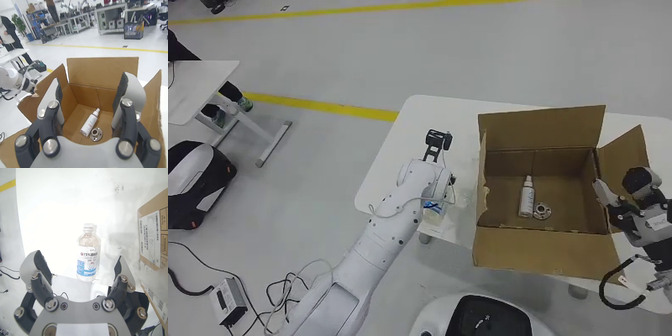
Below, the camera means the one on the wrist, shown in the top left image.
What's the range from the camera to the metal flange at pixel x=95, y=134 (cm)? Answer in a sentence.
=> The metal flange at pixel x=95, y=134 lies at roughly 40.4 cm from the camera.
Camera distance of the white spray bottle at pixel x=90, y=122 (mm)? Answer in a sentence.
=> Relative to the camera, the white spray bottle at pixel x=90, y=122 sits at a depth of 433 mm.
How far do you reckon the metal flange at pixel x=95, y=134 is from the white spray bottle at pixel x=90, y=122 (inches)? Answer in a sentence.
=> The real-world distance between the metal flange at pixel x=95, y=134 and the white spray bottle at pixel x=90, y=122 is approximately 2.1 in.
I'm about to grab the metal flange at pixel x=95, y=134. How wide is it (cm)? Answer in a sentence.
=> In reality, the metal flange at pixel x=95, y=134 is 5.5 cm wide.
